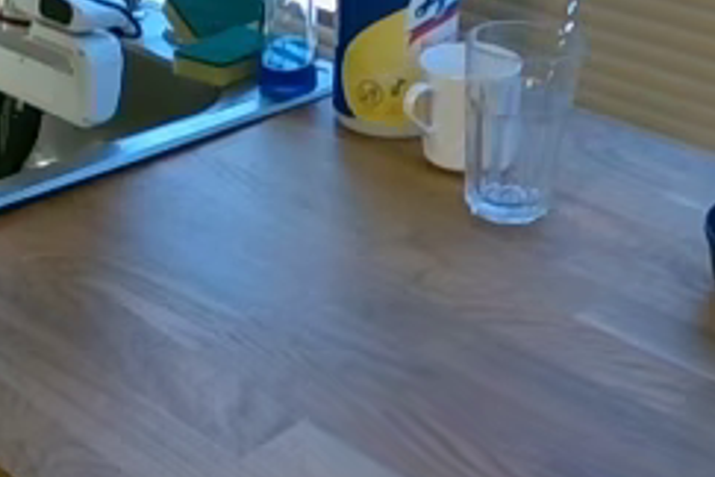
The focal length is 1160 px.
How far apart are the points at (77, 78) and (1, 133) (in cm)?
11.0
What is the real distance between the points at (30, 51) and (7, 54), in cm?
2.4
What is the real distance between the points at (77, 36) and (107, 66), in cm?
3.4
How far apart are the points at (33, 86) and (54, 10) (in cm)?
7.7
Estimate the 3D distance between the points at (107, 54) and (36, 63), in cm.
6.3
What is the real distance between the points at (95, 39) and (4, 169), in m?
0.159
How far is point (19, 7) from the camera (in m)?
0.918
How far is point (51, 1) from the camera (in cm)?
90.8
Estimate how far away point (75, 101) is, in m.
0.946
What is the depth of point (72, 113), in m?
0.951
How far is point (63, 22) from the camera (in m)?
0.910
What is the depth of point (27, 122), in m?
0.999
